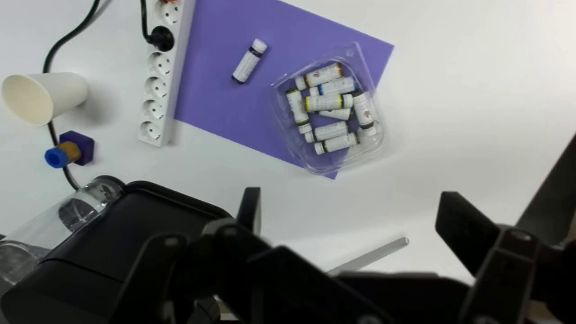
> What's the camera depth reading for the point at (33, 85)?
53.2cm
> What's farther from the viewpoint: the point at (352, 180) or the point at (309, 40)?
The point at (352, 180)
> How far does the camera sit from the point at (66, 222)?
61.2cm
> Looking at this photo, what's the depth of the point at (217, 89)?
59.2cm
> Where along the depth axis is the point at (552, 101), counting from the camera?
53.2cm
> Could you tell me how far apart the point at (66, 222) and the point at (352, 180) really are?
53.8cm
